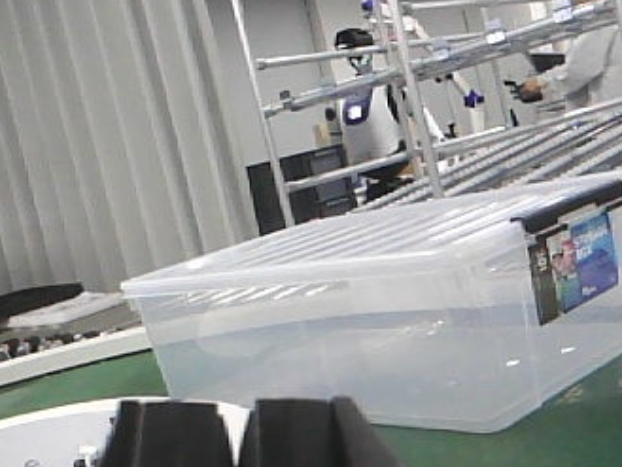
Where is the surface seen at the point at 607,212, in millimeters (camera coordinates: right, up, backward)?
(300, 22, -987)

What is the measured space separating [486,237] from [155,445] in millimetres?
770

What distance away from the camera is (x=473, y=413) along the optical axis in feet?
2.930

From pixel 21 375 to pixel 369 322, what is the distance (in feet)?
3.282

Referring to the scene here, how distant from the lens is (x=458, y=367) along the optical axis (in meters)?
0.888

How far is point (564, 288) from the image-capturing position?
37.12 inches

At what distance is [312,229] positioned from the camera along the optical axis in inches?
56.94

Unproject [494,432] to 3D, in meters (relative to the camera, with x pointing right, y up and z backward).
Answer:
(0.164, -0.179, -0.871)

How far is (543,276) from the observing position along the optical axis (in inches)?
36.10

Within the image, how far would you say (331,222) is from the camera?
4.788ft

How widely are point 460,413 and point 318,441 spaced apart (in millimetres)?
821

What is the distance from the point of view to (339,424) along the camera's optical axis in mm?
113

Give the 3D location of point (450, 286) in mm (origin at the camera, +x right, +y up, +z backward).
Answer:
(125, -48, -862)

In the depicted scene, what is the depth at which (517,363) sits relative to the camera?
0.894 m

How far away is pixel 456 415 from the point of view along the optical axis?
0.907 meters
